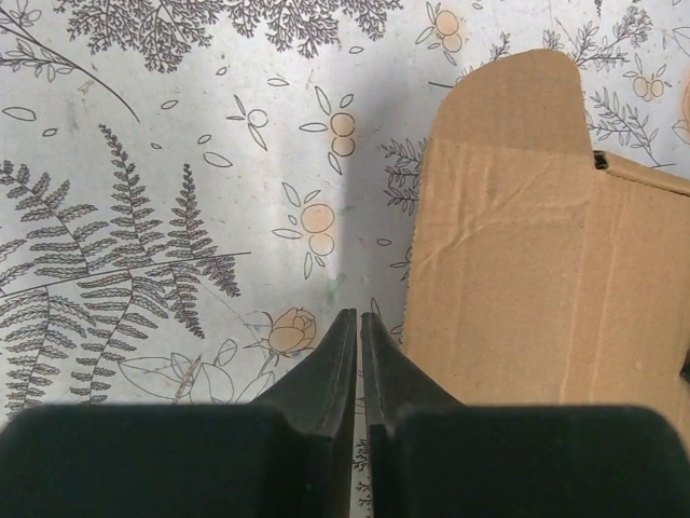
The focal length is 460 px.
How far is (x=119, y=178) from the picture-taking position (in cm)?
15.8

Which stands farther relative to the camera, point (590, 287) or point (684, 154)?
point (684, 154)

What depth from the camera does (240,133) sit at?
0.549 ft

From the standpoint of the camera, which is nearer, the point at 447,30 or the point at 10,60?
the point at 10,60

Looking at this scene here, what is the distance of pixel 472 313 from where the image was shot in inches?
5.19

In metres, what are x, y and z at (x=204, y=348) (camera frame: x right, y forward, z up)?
(-0.051, 0.170, -0.032)

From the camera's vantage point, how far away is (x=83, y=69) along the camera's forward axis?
0.153m

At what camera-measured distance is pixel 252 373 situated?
0.175 m

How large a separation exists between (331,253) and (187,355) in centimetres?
6.4

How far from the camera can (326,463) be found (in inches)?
1.85

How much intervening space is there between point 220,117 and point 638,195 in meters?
0.141

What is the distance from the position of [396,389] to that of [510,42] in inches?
6.70

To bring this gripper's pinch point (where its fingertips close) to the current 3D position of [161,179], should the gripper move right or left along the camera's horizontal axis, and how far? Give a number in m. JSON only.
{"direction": "left", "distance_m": 0.068}

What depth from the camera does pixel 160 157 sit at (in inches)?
6.34

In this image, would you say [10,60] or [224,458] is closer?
[224,458]

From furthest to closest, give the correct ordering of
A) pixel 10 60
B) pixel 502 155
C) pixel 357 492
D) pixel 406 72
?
pixel 406 72, pixel 10 60, pixel 502 155, pixel 357 492

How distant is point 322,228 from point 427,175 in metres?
0.059

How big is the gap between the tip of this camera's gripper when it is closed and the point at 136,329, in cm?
7.9

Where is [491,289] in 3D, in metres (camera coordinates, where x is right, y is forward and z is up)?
(0.042, 0.131, -0.009)

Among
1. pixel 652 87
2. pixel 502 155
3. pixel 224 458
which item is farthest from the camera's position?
pixel 652 87

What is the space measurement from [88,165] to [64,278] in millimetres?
38

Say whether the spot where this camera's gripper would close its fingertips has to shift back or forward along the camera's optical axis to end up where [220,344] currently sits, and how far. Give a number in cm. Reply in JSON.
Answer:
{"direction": "forward", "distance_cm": 2.2}

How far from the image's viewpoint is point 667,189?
0.145 metres

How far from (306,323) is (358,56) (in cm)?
10.3

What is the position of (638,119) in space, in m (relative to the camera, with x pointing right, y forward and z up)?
(0.142, 0.215, 0.067)

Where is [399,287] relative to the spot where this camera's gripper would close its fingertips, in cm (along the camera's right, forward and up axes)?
(1.7, 4.0, 0.9)

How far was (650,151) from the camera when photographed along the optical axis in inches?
8.60
